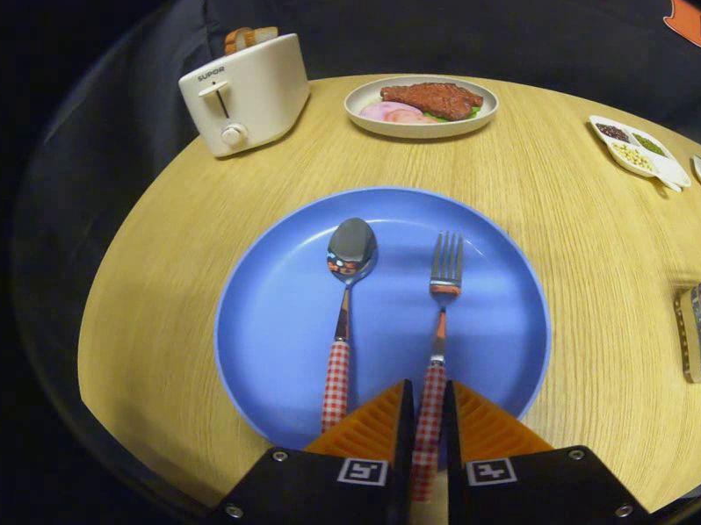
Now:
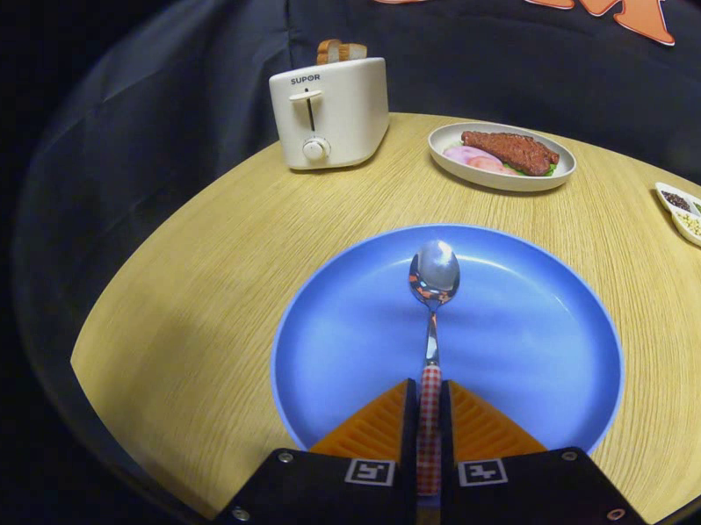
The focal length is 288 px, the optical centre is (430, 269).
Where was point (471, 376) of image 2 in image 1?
[396, 333]
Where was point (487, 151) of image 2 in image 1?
[405, 103]
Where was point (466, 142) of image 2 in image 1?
[384, 98]
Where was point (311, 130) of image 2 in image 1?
[226, 118]
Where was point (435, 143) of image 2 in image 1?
[352, 105]
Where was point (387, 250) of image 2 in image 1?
[308, 224]
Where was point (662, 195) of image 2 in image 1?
[597, 127]
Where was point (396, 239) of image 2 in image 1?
[315, 211]
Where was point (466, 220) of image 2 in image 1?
[384, 176]
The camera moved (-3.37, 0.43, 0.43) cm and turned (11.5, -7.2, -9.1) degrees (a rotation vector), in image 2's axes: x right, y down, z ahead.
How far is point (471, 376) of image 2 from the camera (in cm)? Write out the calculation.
In image 1: (396, 333)
Lens distortion: too large to triangulate
Estimated depth ≈ 15.9 cm
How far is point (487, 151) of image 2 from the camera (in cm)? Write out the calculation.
In image 1: (405, 103)
Lens distortion: too large to triangulate
Estimated depth ≈ 36.1 cm
